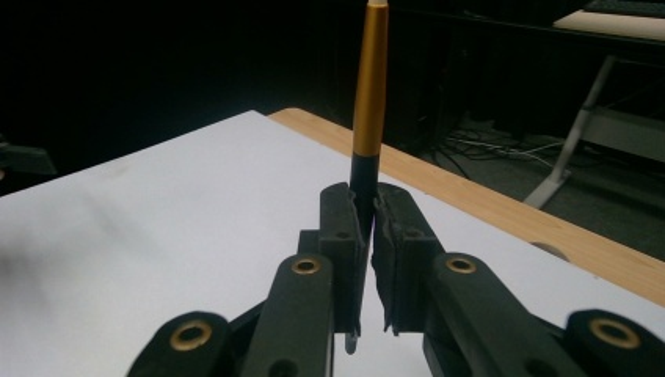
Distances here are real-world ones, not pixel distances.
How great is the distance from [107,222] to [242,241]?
0.174 meters

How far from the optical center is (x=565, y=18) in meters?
1.078

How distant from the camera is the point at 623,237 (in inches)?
54.55

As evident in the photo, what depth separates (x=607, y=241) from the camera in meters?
0.414

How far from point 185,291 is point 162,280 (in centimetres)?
3.1

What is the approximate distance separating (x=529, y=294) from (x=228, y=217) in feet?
1.114

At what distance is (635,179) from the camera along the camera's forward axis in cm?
172.1

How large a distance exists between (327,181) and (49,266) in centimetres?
33.1

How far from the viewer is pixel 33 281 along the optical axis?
1.111ft

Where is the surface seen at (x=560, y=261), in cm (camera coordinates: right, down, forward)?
(24.5, 7.8, 36.2)

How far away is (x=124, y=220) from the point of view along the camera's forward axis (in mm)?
415

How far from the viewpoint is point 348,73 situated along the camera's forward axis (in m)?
1.590

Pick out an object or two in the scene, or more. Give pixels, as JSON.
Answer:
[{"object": "pen", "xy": [369, 87]}]

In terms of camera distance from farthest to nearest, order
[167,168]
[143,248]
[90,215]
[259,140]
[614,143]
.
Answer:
[614,143] → [259,140] → [167,168] → [90,215] → [143,248]

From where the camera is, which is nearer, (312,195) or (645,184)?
(312,195)

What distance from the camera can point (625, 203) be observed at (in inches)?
61.62

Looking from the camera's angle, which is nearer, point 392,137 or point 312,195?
point 312,195

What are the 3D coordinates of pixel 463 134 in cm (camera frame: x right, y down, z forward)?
(79.5, -32.6, 205.8)
